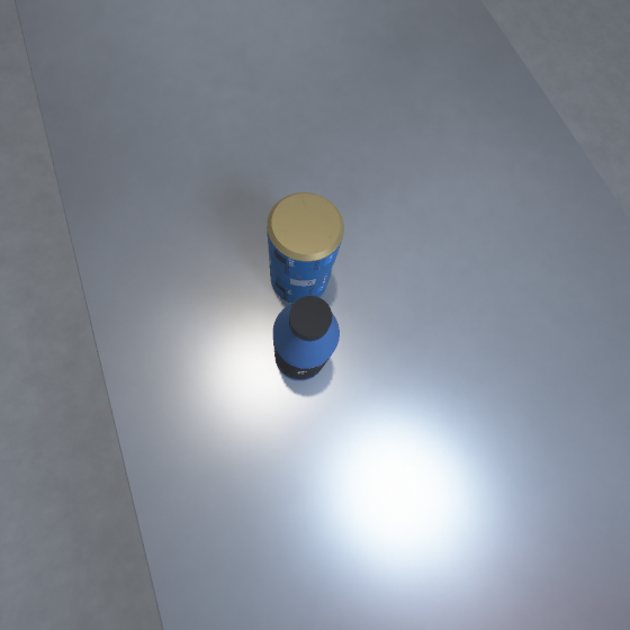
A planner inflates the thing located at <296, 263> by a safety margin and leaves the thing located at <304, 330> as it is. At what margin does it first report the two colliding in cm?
3.0 centimeters.

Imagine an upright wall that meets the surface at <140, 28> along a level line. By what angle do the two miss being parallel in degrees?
90°.

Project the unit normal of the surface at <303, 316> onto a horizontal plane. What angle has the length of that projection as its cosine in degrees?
90°.

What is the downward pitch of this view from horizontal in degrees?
72°.

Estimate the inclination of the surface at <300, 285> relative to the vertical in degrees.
0°.

